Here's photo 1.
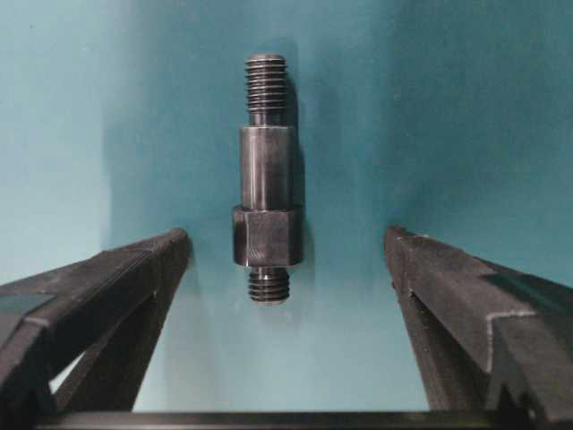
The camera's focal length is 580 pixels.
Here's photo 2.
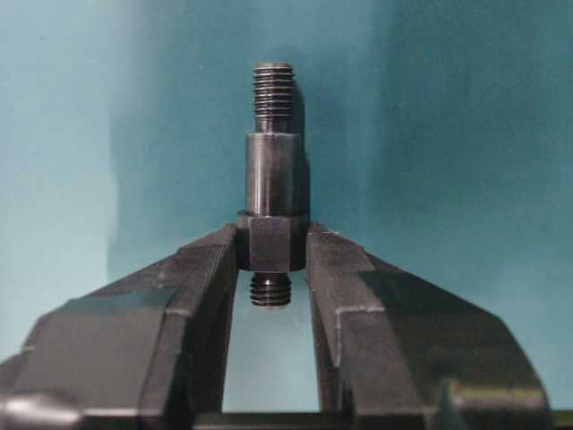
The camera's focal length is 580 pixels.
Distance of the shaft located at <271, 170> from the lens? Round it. 16 centimeters
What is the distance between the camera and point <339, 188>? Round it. 17 centimeters
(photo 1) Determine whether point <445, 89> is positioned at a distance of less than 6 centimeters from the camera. no
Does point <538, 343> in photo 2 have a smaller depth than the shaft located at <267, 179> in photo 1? no
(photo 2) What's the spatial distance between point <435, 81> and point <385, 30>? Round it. 2 centimeters
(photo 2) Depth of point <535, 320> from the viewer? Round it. 18 centimeters
